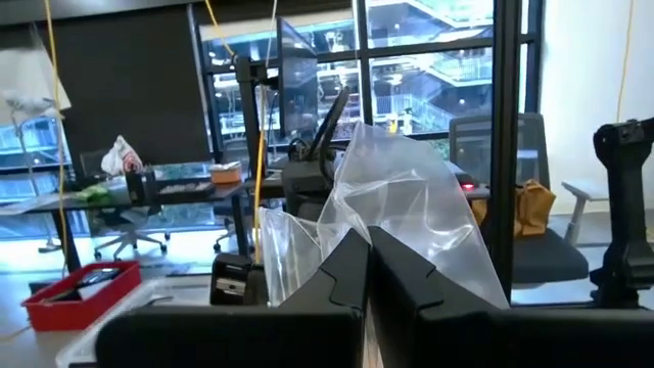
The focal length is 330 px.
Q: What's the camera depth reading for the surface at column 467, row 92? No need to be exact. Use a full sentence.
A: From where the picture was taken, the surface at column 467, row 92 is about 347 cm away.
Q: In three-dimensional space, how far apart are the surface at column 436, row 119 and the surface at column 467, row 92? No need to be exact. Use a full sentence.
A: The estimated distance from the surface at column 467, row 92 to the surface at column 436, row 119 is 42 cm.
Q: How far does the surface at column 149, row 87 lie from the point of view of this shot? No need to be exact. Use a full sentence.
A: The photo places the surface at column 149, row 87 at a depth of 333 cm.
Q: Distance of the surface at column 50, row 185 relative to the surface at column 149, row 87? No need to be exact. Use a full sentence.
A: The estimated distance from the surface at column 50, row 185 to the surface at column 149, row 87 is 153 cm.
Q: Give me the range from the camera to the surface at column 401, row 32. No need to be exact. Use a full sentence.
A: Looking through the camera, the surface at column 401, row 32 is about 325 cm away.
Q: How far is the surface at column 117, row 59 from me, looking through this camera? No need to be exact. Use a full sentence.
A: The camera's distance to the surface at column 117, row 59 comes out to 332 cm.
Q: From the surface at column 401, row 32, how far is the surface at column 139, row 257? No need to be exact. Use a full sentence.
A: The actual distance between the surface at column 401, row 32 and the surface at column 139, row 257 is close to 343 cm.
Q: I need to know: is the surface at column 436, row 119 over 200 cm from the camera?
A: yes
